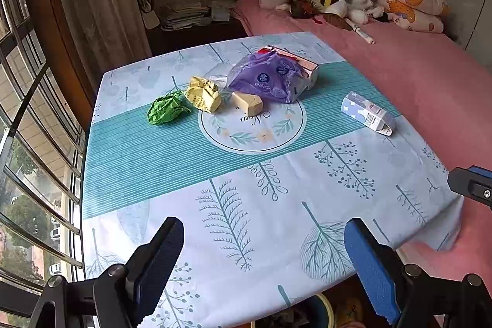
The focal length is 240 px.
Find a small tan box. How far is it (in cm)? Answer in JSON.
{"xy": [248, 103], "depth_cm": 43.1}
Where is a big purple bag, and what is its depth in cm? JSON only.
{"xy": [267, 80], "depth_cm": 44.7}
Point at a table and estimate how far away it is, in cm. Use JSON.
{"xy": [331, 189], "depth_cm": 35.6}
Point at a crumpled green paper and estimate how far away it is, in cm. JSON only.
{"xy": [167, 109], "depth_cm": 40.6}
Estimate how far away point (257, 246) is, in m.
0.30
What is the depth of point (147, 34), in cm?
110.3
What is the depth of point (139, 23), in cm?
96.6
